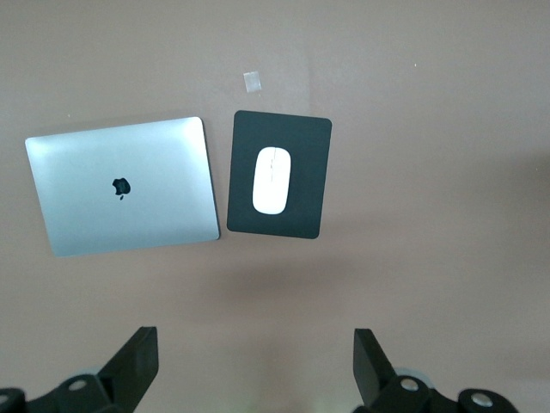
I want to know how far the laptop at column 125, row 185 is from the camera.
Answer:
About 0.564 m
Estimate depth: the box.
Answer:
Not visible
